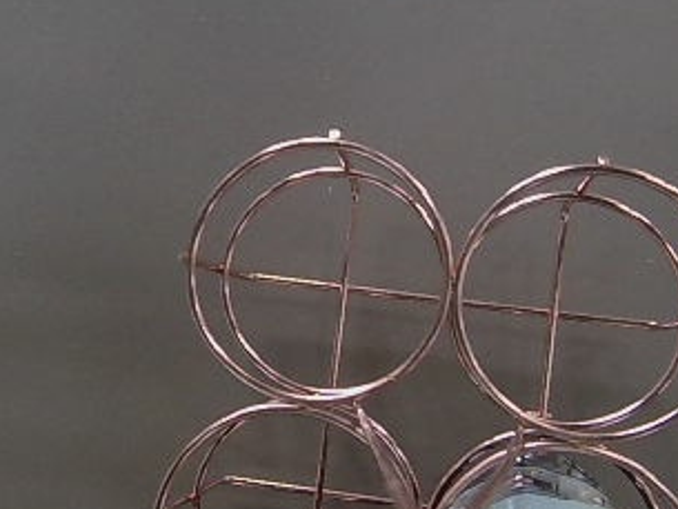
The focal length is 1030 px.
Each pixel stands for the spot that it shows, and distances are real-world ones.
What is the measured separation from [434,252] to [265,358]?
0.09m

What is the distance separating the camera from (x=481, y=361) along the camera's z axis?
1.490 ft

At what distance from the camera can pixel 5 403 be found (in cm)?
46.2

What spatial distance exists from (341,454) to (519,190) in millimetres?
140

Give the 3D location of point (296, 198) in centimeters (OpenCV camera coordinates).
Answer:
(-1.9, -2.5, 47.2)

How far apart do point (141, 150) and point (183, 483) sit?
0.15 meters

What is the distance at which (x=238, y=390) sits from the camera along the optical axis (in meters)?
0.46

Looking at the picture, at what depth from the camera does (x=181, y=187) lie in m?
0.48

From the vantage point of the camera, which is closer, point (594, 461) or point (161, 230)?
point (594, 461)

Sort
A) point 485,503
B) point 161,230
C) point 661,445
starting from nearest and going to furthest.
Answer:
point 485,503 → point 661,445 → point 161,230

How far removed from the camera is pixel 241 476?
45.1 centimetres

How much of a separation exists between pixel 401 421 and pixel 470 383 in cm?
3.4

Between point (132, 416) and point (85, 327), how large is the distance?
0.152 feet

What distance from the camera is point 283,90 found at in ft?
1.58

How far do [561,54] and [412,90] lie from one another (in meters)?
0.07

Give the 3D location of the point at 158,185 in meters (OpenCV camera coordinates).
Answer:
(-0.084, -0.032, 0.477)

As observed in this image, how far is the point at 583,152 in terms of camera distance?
469 mm

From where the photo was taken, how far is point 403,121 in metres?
0.48

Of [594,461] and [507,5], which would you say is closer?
[594,461]

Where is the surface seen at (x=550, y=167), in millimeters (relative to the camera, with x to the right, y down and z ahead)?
(94, -39, 468)

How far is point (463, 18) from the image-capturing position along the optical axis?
1.585 ft

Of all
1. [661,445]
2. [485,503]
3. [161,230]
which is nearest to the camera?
[485,503]

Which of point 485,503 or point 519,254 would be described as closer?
point 485,503
